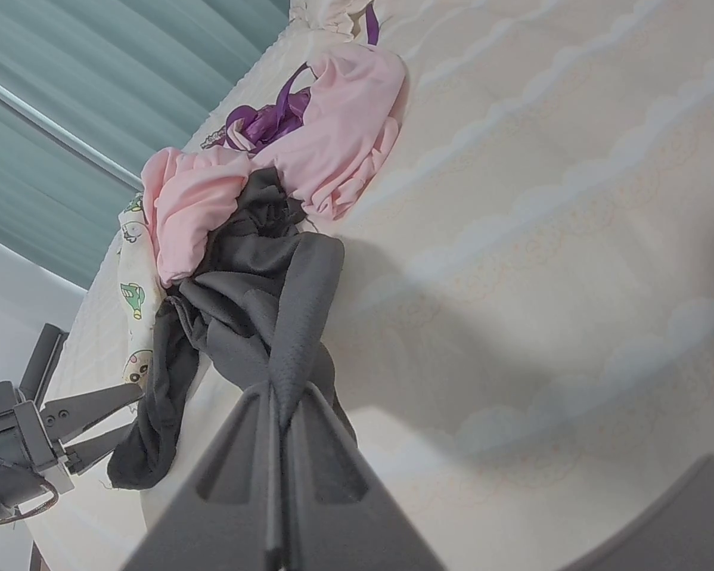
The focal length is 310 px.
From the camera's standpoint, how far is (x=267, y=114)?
1.117ft

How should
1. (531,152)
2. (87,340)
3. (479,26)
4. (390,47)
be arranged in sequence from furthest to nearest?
(87,340) → (390,47) → (479,26) → (531,152)

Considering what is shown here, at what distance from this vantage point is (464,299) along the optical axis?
0.507ft

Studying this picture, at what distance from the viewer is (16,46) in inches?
23.55

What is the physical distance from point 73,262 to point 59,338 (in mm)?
688

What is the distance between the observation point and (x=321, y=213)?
0.244 metres

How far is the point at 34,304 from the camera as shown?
1.716 m

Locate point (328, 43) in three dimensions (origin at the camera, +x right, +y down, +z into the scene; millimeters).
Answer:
(-25, -385, 407)

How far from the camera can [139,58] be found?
937 mm

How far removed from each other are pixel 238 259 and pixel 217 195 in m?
0.061

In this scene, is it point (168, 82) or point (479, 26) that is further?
point (168, 82)

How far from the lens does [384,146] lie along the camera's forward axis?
22.7cm

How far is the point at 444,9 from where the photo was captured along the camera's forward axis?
0.840 ft

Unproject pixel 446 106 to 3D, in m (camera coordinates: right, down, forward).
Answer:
(0.073, -0.128, 0.210)

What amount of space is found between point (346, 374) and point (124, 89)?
5.638 feet

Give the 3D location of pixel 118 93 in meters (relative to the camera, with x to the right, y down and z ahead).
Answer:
(-1.157, -0.940, 1.030)

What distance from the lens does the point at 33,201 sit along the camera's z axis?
1.344 metres

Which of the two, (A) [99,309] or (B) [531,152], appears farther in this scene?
(A) [99,309]

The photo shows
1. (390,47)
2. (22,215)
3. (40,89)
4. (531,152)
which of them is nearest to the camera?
(531,152)

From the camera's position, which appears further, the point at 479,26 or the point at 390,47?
the point at 390,47

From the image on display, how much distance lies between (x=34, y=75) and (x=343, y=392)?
6.587 feet

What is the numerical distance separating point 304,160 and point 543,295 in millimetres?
202

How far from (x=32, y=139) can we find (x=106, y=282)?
127.3 centimetres
